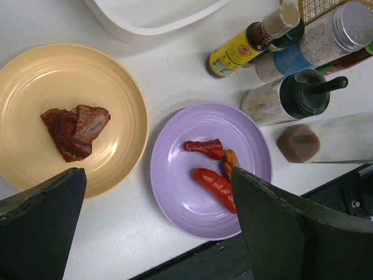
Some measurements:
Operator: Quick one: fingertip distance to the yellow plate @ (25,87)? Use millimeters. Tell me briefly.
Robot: The yellow plate @ (25,87) sits 252 mm from the gripper's fingertips.
